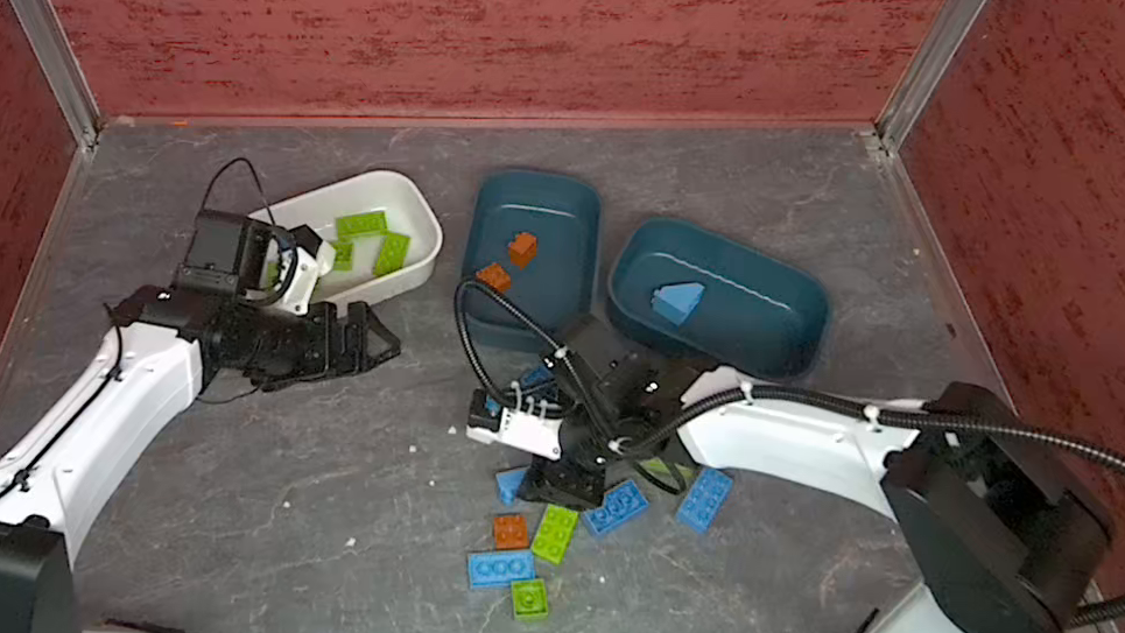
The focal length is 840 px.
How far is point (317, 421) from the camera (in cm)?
94.6
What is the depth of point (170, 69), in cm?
121.6
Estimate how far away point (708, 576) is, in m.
0.844
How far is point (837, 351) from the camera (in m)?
1.021
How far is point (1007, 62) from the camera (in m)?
1.050
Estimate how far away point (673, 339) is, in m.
0.949
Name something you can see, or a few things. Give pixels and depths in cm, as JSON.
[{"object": "green lego near containers", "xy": [357, 225], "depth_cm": 112.4}, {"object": "orange lego", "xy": [511, 533], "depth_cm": 85.0}]
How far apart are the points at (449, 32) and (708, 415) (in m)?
0.693
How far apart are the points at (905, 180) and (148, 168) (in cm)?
110.8
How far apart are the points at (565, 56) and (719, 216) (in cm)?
30.7
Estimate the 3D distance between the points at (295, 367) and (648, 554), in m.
0.409
